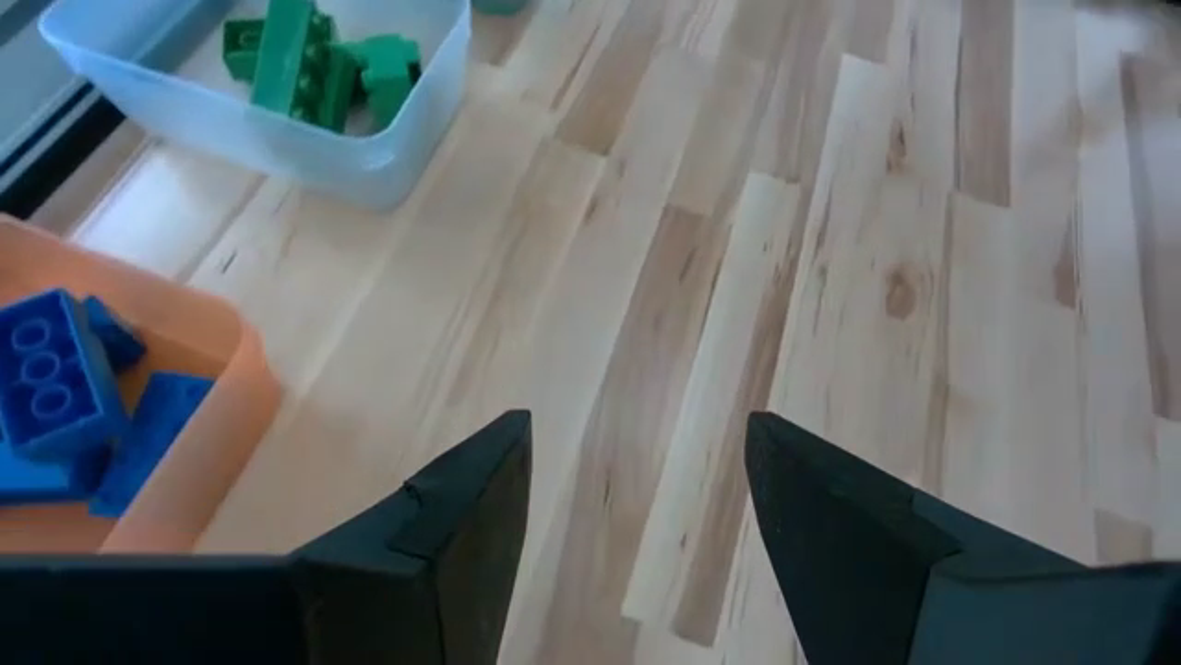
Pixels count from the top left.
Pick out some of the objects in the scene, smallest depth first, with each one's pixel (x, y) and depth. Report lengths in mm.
blue toy brick: [59, 399], 232 mm
blue toy brick: [167, 403], 262 mm
blue toy brick: [122, 348], 278 mm
orange plastic bin: [181, 327], 283 mm
green toy brick: [292, 67], 297 mm
green toy brick: [390, 65], 303 mm
green toy brick: [342, 80], 331 mm
green toy brick: [240, 43], 355 mm
clear plastic container: [157, 60], 355 mm

